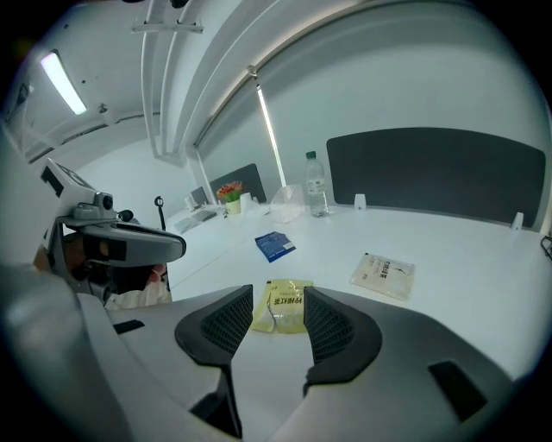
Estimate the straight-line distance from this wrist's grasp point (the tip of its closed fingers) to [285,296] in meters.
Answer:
0.12

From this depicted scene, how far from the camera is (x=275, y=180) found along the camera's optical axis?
1.04 metres

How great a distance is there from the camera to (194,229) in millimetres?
715

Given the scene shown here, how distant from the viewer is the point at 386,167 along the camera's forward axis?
0.29 m

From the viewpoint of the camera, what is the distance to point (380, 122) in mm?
400

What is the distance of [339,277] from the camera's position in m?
0.21

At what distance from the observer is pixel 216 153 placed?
1499 millimetres

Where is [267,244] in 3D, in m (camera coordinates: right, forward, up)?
(-0.025, 0.351, -0.056)

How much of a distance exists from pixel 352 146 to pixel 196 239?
0.72 meters

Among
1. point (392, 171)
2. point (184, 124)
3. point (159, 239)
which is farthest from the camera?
point (184, 124)

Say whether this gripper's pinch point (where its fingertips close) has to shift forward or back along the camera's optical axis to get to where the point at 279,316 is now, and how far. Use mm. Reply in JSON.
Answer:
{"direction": "forward", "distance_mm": 66}

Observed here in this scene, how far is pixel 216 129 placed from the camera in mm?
1275

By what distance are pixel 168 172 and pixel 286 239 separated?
10.591 feet

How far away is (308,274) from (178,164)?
11.132ft

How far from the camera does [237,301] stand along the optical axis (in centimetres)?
7.6

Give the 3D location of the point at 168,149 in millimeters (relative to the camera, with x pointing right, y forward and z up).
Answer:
(-2242, 2017, 1538)

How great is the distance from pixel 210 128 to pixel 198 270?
6.006 feet

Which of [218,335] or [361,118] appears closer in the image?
[218,335]

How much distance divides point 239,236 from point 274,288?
0.29 m

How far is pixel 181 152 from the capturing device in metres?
2.02

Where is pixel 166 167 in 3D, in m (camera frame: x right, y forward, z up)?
(-2.370, 2.181, 1.229)

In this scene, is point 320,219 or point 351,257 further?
point 320,219

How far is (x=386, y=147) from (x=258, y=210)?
596 millimetres

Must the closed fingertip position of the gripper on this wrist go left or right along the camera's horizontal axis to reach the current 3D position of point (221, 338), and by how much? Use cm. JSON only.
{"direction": "left", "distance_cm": 2.6}

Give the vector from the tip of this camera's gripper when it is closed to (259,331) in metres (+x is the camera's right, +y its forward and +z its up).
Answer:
(-0.019, 0.050, -0.103)

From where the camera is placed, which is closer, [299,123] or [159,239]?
[159,239]

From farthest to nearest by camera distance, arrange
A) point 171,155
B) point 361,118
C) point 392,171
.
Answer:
1. point 171,155
2. point 361,118
3. point 392,171
